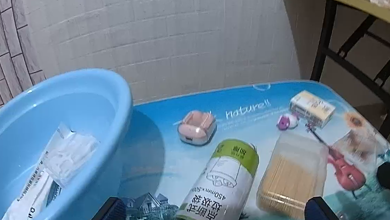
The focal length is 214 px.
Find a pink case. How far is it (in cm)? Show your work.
Location: (197, 128)
Endpoints: (177, 125), (215, 130)
Apparent size = √((215 - 177)² + (130 - 125)²) = 38 px
True size ≈ 4.7 cm
Distance from the camera = focal length · true size / apparent size = 214 · 4.7 / 38 = 26.5 cm
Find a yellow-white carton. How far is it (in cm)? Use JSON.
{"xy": [312, 108], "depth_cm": 29.2}
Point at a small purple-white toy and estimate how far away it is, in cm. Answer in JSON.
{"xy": [286, 121], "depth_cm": 27.7}
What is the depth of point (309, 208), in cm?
9.7
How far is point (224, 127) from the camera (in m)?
0.294
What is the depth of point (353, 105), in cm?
113.6
